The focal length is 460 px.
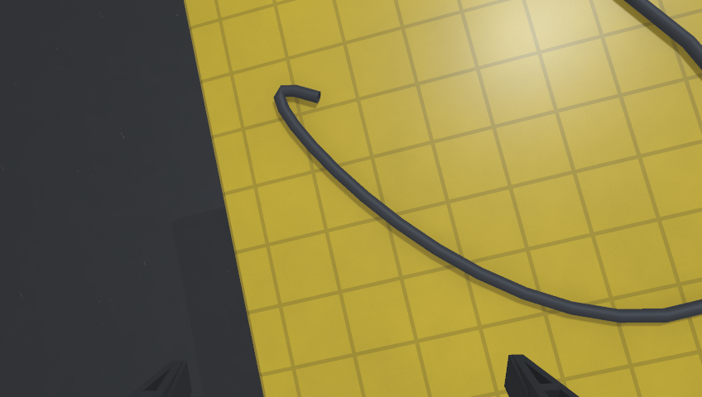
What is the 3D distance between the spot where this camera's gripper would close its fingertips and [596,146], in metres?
0.190

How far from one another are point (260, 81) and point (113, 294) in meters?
1.170

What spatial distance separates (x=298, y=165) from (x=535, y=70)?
0.140 meters

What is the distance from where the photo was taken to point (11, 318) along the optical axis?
1252 mm

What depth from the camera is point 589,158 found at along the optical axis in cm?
24.5

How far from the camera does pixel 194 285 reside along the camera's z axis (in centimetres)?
121.0

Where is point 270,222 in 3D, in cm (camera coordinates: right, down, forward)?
(-4.5, 1.4, 25.9)

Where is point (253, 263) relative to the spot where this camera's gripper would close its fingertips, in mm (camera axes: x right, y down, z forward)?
(-54, -14, 125)

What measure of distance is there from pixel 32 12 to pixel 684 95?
1619 mm

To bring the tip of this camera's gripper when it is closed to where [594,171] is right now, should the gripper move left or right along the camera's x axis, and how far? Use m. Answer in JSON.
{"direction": "right", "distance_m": 0.130}

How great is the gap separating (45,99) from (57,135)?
11.1cm

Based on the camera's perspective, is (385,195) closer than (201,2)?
Yes

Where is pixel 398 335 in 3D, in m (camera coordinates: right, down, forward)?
(0.025, 0.073, 0.246)

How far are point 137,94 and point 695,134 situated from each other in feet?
4.316

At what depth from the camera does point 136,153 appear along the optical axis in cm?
126.0

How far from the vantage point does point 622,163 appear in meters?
0.243

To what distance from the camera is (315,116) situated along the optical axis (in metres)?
0.262

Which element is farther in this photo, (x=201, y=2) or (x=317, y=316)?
(x=201, y=2)

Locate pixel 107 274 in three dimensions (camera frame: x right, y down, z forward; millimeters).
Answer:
(-655, 203, 1237)

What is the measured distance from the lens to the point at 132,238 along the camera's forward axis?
123.9cm

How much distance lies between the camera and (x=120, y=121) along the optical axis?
127.4 cm

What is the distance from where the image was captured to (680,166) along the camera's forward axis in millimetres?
240

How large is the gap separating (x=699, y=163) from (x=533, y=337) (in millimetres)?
125
